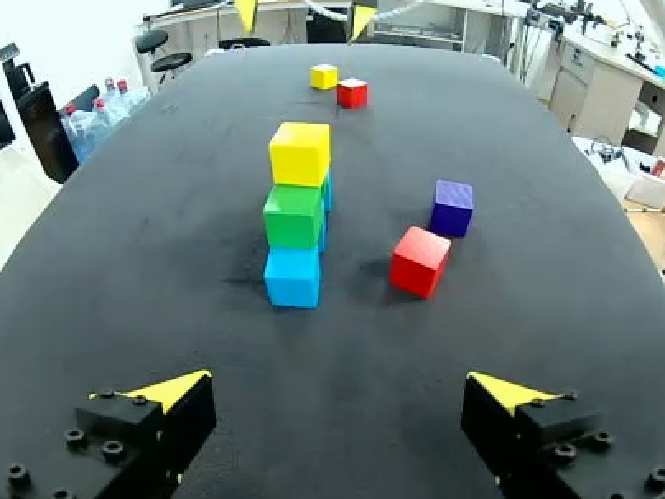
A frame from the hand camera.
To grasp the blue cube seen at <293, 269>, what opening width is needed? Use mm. 33 millimetres
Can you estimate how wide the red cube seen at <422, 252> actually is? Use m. 0.035 metres
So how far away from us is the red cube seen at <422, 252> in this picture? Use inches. 8.4 inches
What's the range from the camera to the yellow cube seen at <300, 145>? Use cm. 19.0 centimetres
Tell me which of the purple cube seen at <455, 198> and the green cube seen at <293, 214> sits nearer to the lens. The green cube
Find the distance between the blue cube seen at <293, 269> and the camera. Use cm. 20.5 centimetres
